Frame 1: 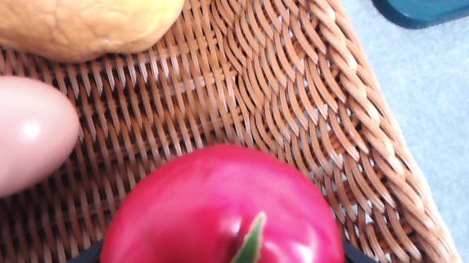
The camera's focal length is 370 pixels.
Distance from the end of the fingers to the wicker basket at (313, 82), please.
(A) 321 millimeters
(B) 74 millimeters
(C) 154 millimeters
B
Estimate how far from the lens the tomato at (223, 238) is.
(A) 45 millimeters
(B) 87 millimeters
B
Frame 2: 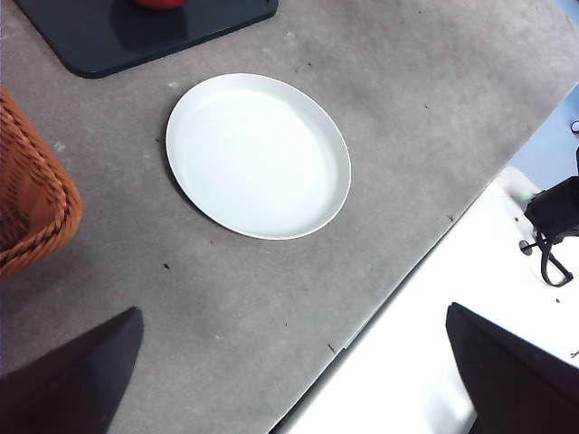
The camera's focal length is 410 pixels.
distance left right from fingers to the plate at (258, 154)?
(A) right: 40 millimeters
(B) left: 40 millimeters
B
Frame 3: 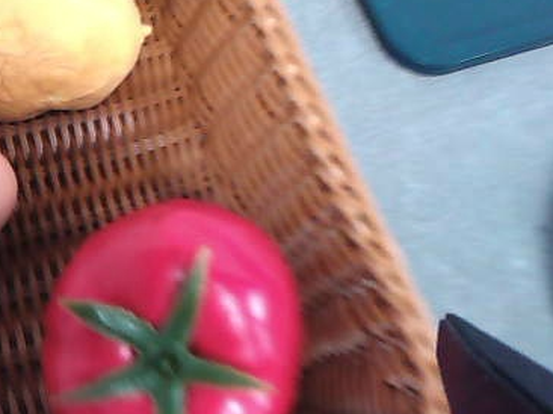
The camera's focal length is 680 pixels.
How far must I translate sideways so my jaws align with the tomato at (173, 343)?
left: 13 millimeters
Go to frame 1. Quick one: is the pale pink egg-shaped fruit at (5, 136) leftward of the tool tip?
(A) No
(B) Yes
B
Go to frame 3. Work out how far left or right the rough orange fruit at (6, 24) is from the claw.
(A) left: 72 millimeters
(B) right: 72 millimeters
A
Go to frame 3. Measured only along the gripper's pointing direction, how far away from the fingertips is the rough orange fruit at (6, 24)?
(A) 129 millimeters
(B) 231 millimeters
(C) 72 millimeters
A
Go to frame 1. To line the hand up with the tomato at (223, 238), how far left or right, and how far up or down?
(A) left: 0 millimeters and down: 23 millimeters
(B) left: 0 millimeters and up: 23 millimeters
B
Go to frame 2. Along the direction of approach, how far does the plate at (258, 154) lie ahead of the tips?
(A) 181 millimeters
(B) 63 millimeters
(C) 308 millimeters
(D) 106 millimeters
C
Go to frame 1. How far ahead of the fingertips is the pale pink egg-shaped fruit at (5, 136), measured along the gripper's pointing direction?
20 millimeters
